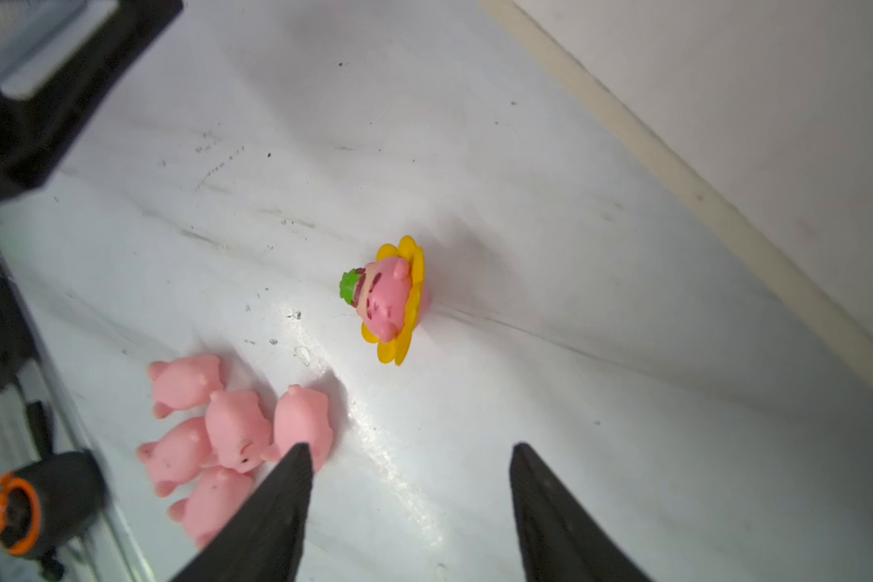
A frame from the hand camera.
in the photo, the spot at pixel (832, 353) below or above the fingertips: above
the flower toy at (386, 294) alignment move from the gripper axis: left 1.1 cm; up 2.1 cm
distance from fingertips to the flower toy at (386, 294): 6.3 cm
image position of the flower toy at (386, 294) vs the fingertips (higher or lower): higher
